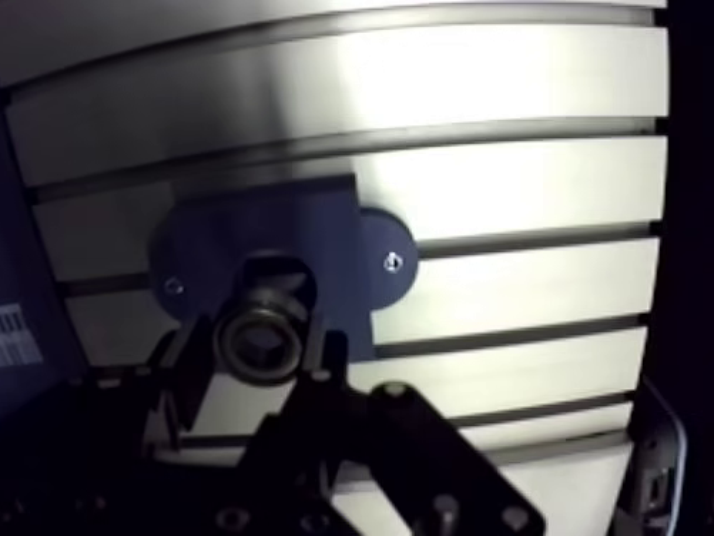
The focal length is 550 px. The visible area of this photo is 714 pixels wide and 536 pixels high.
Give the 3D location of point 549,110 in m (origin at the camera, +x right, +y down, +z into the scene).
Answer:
(0.080, -0.066, 0.212)

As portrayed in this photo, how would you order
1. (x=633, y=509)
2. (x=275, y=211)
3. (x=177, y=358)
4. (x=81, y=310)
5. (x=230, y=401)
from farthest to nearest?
(x=633, y=509) > (x=230, y=401) > (x=81, y=310) > (x=275, y=211) > (x=177, y=358)

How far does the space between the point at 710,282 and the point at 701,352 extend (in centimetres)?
23.8

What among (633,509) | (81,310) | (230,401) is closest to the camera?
(81,310)

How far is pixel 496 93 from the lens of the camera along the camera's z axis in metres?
0.209

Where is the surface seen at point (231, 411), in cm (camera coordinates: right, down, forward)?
(-6.5, 7.4, 27.2)

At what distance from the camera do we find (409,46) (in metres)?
0.202

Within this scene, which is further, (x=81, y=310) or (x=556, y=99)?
(x=81, y=310)

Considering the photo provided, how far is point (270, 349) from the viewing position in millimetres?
180

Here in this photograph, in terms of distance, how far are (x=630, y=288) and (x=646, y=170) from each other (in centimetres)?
6.0

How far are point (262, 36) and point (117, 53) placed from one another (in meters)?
0.062

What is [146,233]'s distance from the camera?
23.2cm

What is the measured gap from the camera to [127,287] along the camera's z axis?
0.247 meters

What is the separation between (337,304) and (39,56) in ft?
0.562

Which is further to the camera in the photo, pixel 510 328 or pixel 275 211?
pixel 510 328

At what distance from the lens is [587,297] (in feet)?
0.812

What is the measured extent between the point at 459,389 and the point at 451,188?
10.4 centimetres

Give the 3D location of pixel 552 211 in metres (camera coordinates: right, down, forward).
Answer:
(0.086, -0.025, 0.230)

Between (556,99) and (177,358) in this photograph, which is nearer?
(177,358)

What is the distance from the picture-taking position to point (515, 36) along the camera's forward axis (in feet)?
0.655

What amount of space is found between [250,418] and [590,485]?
7.91 inches

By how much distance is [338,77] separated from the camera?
0.207 metres

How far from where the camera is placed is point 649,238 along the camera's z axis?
236 millimetres
